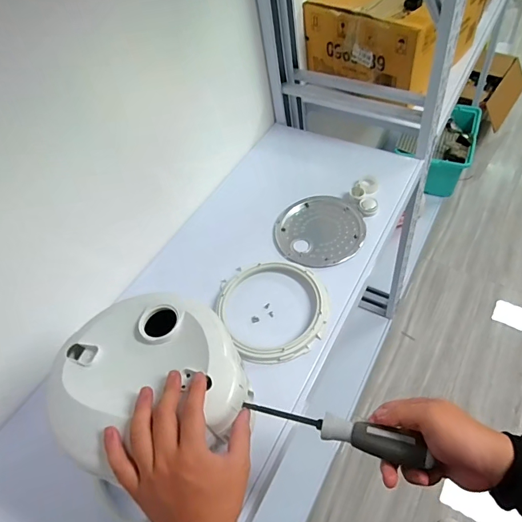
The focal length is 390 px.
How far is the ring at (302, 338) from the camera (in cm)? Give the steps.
Opposite edges: (213, 309), (328, 309)
Actual span ≈ 20.3 cm
Span in the image = 328 − 213 = 115 px
Distance from the camera = focal length × actual span / span in the image = 390 × 20.3 / 115 = 68.8 cm
